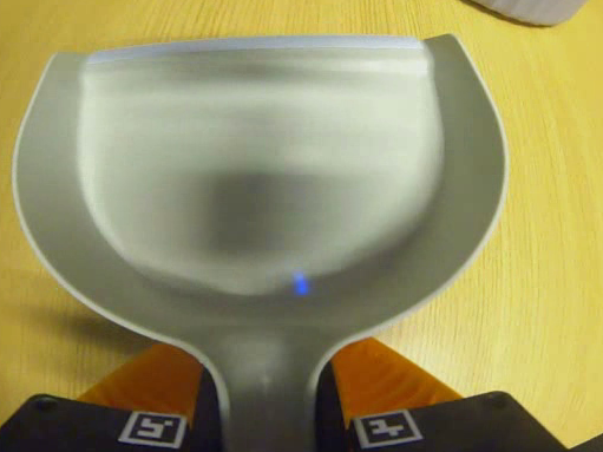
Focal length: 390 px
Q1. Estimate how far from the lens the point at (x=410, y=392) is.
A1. ~3.7 in

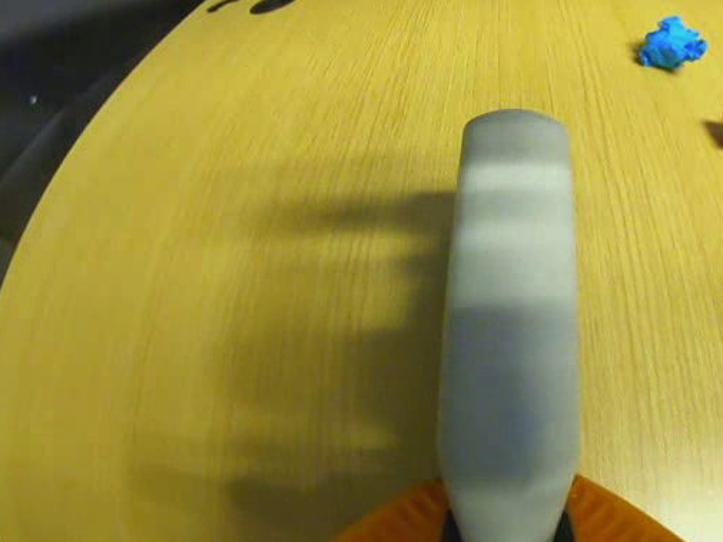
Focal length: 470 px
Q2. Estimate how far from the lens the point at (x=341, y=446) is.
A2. ~6.9 in

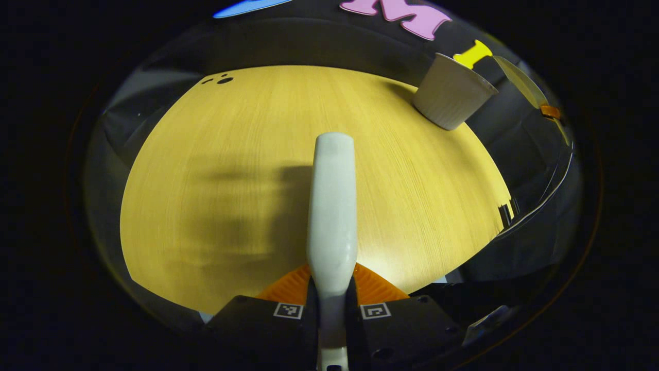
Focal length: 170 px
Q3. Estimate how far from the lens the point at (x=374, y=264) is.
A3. ~7.6 in

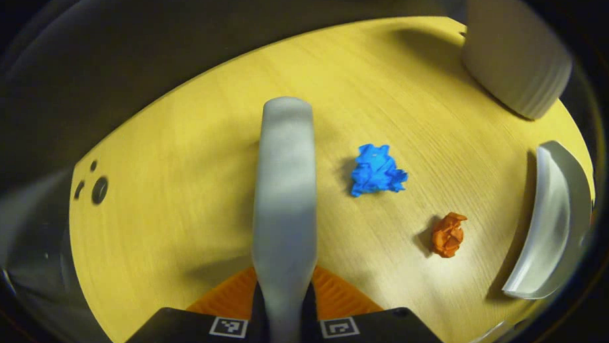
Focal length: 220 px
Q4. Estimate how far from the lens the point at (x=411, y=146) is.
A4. ~7.8 in

